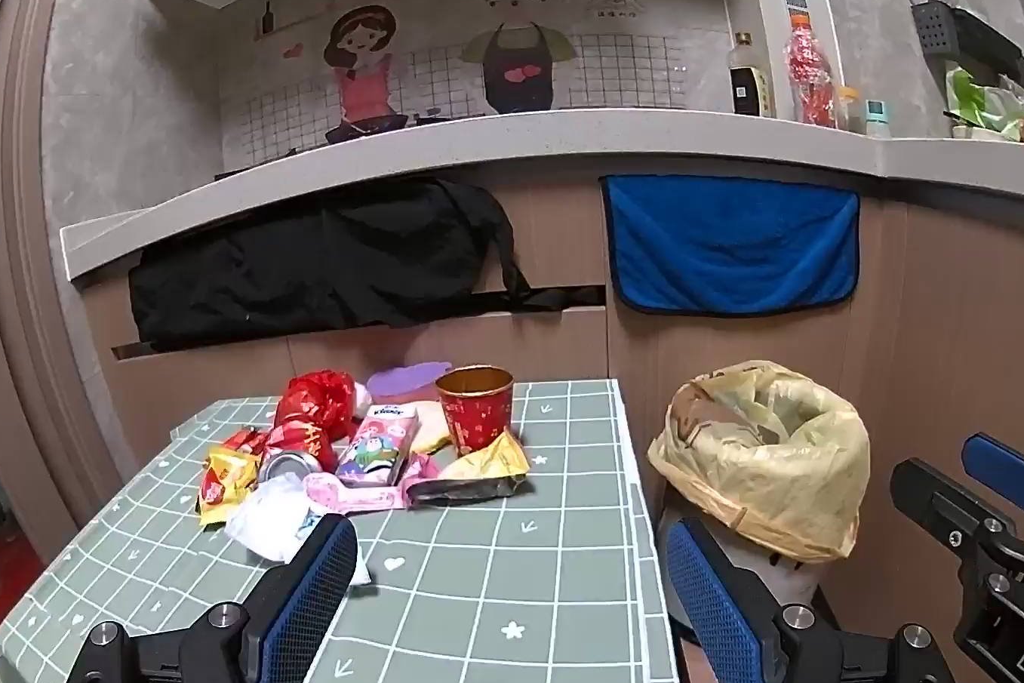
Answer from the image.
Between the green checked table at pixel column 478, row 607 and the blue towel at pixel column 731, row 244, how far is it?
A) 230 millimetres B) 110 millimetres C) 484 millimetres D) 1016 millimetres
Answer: C)
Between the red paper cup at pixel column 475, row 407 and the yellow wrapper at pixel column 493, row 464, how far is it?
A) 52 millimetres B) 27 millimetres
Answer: A)
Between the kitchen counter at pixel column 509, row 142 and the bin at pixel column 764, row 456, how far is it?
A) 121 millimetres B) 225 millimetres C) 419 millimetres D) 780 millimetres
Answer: C)
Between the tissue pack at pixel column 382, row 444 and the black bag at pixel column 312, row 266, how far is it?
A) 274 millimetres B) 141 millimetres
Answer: A)
